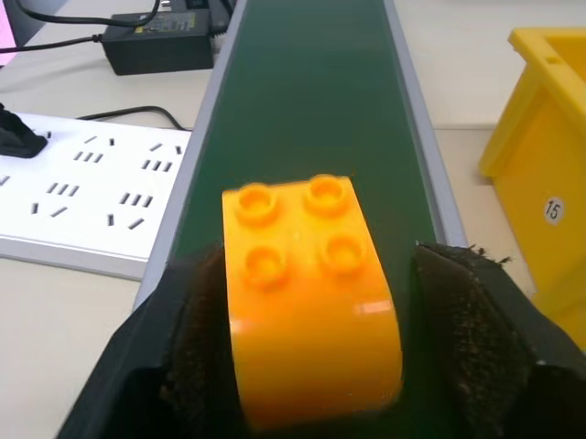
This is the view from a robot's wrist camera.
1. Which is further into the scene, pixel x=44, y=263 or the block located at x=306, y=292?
pixel x=44, y=263
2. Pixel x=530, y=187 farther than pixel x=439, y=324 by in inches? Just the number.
3.5
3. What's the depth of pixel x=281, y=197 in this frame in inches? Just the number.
3.5
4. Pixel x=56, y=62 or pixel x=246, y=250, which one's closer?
pixel x=246, y=250
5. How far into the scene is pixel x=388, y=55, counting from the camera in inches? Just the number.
6.9
